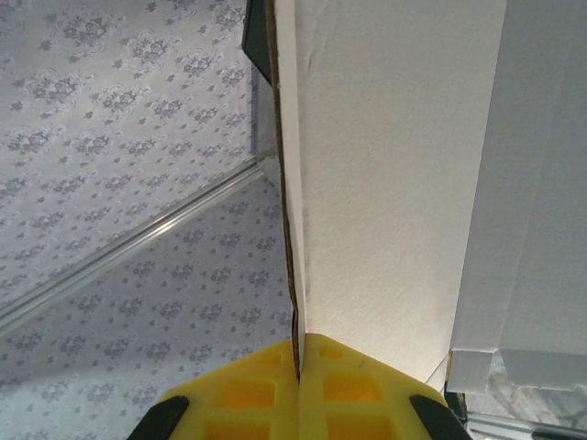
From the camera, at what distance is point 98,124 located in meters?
0.53

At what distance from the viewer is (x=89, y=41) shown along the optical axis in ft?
1.39

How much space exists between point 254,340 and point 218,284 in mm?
149

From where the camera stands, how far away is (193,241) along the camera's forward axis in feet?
2.79

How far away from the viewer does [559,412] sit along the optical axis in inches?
18.92

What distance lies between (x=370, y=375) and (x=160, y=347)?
0.78 meters

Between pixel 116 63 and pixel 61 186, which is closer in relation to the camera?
pixel 116 63

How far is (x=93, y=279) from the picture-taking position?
2.591ft

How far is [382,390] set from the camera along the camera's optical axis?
66 mm

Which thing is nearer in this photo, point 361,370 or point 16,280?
point 361,370

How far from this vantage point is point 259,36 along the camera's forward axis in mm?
426

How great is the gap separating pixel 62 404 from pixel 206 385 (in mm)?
830

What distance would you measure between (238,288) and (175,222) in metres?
0.22

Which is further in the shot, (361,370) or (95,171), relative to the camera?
(95,171)

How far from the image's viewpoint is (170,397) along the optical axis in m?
0.06

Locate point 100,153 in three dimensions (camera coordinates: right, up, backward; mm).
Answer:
(-313, 108, -572)

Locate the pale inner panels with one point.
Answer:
(385, 165)

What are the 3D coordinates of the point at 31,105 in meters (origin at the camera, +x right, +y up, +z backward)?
(-0.326, 0.142, -0.439)
